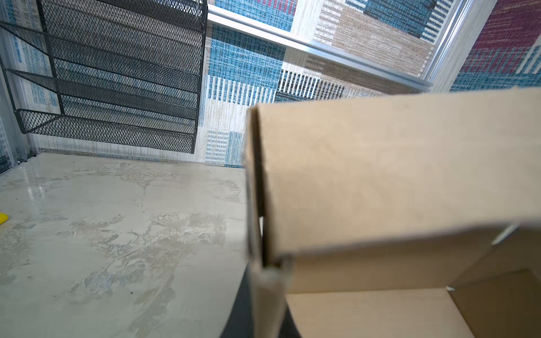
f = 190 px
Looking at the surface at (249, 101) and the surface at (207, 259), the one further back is the surface at (249, 101).
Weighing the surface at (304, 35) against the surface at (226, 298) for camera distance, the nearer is the surface at (226, 298).
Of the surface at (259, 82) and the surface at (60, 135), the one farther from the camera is the surface at (259, 82).
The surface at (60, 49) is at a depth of 416 mm.
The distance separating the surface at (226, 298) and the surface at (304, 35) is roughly 610 mm.
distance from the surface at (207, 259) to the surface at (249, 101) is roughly 429 mm
